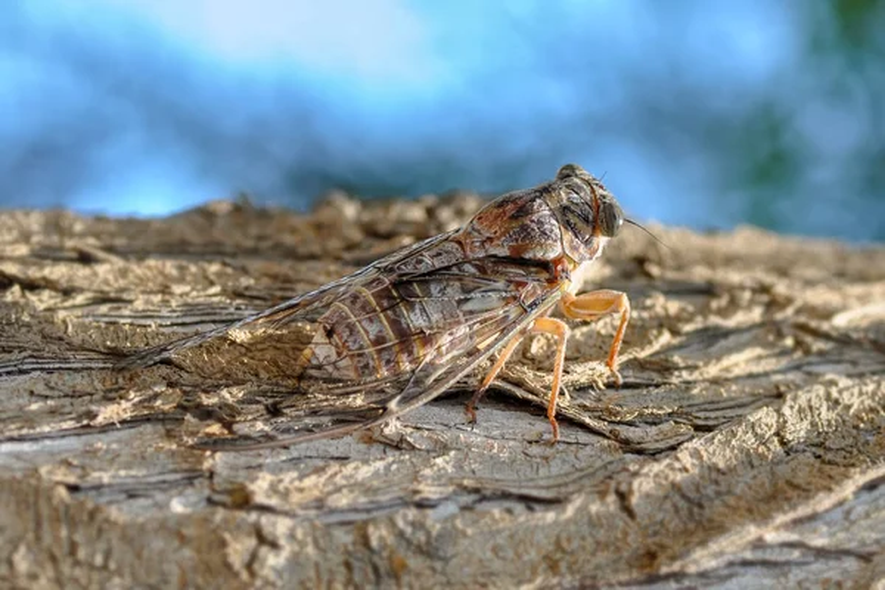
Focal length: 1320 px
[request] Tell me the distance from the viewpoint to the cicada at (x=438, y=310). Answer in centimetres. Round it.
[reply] about 8 centimetres
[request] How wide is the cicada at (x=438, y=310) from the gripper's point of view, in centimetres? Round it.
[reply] about 1 centimetre
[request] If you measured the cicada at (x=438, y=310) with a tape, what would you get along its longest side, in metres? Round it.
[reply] about 0.03 metres
